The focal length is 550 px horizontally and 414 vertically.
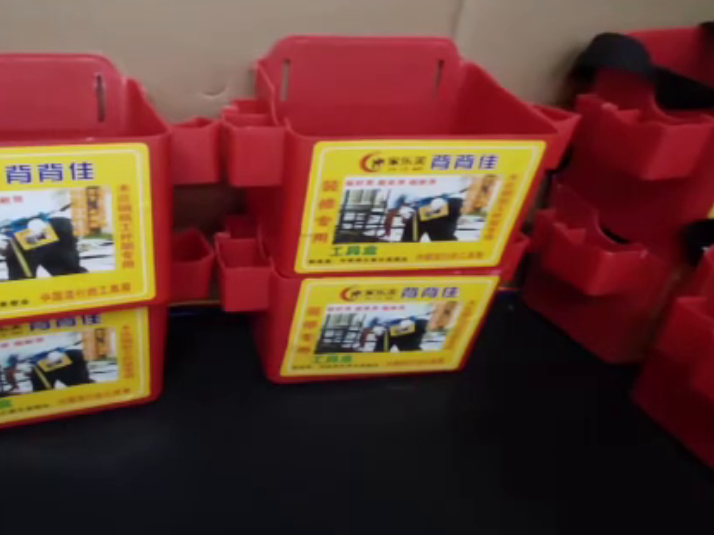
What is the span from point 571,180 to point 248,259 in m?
0.252

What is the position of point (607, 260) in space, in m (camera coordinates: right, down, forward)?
(0.154, -0.010, 0.405)

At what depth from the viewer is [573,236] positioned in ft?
1.420

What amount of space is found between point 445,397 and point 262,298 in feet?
0.517

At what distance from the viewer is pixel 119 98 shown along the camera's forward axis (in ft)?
0.977

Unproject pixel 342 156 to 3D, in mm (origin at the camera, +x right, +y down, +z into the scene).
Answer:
(-6, -72, 273)

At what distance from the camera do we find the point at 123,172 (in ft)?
0.747

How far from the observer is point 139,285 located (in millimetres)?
264

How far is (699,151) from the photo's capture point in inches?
13.59

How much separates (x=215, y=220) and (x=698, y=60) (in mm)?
367

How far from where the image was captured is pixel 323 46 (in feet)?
1.068

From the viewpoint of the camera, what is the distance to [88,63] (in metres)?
0.277

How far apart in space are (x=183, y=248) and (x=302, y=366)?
0.413ft

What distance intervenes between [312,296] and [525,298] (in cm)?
24.0

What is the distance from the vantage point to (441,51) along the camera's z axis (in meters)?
0.359

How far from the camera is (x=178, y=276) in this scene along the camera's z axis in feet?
1.145

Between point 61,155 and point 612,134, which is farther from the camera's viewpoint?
point 612,134

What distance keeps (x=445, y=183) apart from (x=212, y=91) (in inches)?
6.43

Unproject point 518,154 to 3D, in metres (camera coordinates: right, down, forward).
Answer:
(0.084, -0.079, 0.307)
